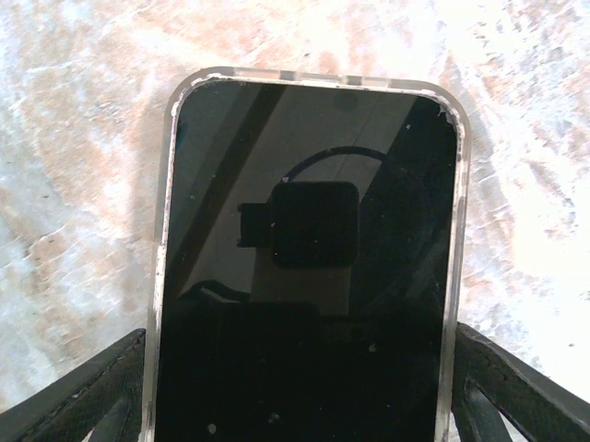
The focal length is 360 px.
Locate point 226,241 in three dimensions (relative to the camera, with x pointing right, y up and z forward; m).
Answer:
(-0.017, -0.005, 0.091)

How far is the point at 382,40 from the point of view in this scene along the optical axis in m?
0.099

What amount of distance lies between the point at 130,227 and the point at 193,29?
0.060m

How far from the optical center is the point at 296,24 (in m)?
0.100

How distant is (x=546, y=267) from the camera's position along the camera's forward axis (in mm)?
96

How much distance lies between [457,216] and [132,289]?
91 millimetres

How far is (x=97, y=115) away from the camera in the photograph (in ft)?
0.342

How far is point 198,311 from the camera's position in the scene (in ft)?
0.298

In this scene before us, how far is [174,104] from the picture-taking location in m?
0.093

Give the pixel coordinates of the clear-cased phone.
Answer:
(304, 231)

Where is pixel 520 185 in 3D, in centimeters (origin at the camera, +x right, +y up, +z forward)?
(6.1, 1.0, 9.6)

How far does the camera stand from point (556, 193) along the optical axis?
95mm

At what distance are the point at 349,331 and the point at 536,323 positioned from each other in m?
0.051

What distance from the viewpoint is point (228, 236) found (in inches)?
3.60

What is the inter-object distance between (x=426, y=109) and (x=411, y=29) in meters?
0.025
